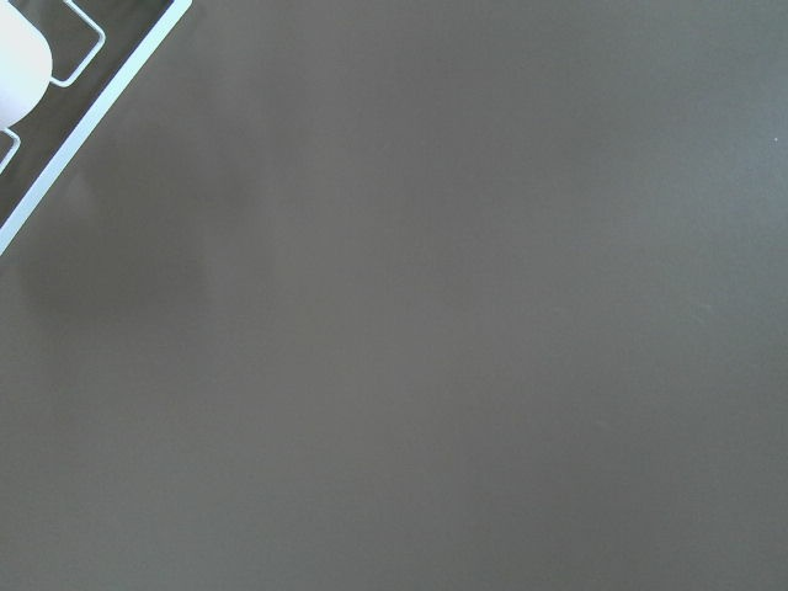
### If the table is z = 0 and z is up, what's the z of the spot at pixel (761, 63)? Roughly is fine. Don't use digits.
Zero centimetres.

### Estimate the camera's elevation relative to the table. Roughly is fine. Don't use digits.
Thirty-seven centimetres.

